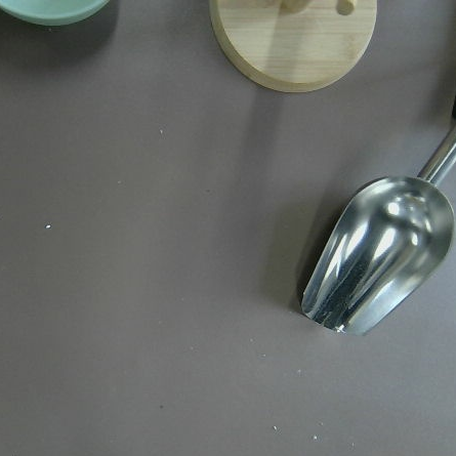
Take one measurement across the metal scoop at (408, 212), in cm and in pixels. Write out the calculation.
Real size: about 8.8 cm
Edge pixels: (376, 180), (447, 251)
Size in the image = sqrt((447 - 376)^2 + (251 - 180)^2) = 100 px
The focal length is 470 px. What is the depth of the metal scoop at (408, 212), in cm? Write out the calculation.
Distance from the camera = focal length * real size / size in the image = 470 * 8.8 / 100 = 41.4 cm
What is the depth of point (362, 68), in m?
0.429
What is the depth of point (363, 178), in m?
0.433
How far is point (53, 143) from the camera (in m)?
0.398
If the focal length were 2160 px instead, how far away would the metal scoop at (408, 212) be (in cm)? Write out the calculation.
Distance from the camera = focal length * real size / size in the image = 2160 * 8.8 / 100 = 190.1 cm
